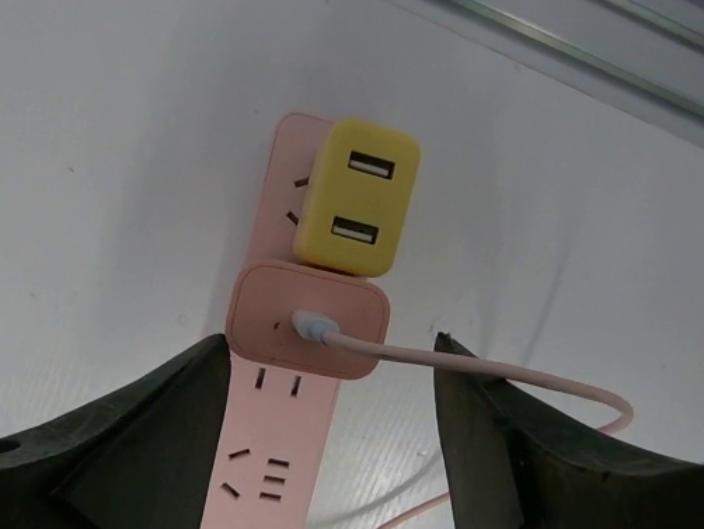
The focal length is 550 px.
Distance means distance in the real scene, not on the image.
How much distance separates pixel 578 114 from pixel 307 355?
0.521 ft

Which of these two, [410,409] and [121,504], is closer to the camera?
[121,504]

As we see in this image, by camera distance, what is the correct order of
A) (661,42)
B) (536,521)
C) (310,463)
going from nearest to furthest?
(536,521) < (310,463) < (661,42)

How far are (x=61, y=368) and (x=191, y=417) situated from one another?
0.395 feet

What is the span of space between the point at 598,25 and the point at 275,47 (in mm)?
136

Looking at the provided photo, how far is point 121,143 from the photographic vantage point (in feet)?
0.673

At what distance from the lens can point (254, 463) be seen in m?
0.191

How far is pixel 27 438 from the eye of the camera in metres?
0.082

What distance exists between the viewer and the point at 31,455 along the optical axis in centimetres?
7.2

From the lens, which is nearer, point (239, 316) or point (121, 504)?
point (121, 504)

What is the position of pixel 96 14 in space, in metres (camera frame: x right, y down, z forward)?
(-0.093, -0.091, 0.202)

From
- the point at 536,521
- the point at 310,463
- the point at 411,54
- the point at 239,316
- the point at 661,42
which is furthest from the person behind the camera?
the point at 661,42

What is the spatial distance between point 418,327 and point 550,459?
0.505 ft

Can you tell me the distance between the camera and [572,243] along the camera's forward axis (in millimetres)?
232

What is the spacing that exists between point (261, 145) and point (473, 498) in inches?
6.11

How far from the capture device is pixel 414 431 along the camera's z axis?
0.744ft

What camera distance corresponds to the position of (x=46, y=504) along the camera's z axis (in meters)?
0.061

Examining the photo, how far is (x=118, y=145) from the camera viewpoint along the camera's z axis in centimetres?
20.5

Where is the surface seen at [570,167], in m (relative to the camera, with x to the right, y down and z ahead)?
(0.091, -0.040, 0.230)

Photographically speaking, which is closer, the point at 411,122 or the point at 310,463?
the point at 310,463

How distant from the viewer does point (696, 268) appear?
0.241 m

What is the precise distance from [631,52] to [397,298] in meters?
0.145

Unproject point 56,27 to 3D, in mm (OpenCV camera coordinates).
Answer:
(-107, -86, 200)
